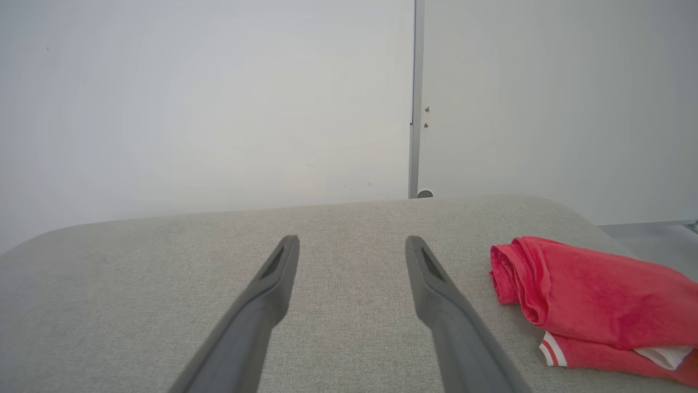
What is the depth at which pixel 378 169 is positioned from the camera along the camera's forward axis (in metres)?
0.68

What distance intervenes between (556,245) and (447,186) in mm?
486

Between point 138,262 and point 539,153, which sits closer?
point 138,262

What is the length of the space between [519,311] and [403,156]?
472 millimetres

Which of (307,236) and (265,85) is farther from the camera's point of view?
(265,85)

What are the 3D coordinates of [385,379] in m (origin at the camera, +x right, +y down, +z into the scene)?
(0.030, 0.136, 0.223)

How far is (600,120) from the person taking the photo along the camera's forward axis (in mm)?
664

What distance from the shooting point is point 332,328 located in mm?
265

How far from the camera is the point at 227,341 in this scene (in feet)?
0.21

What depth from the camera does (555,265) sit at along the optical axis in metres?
0.27

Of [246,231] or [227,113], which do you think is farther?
[227,113]

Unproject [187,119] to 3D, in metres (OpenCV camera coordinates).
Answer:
(-0.383, -0.233, 0.635)

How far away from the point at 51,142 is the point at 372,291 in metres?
0.92

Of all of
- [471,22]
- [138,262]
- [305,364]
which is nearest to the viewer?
[305,364]

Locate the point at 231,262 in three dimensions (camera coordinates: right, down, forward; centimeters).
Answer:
(-15.8, 6.0, 36.1)

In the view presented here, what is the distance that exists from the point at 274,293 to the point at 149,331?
0.952 ft

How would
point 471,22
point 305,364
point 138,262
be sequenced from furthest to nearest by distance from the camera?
point 471,22
point 138,262
point 305,364

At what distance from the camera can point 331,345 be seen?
25.1 centimetres

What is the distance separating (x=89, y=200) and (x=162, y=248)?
0.57 m

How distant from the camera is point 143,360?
25.1cm

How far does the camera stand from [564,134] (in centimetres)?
68.3

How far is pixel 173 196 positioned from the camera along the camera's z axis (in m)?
0.73

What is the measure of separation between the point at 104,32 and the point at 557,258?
35.17 inches
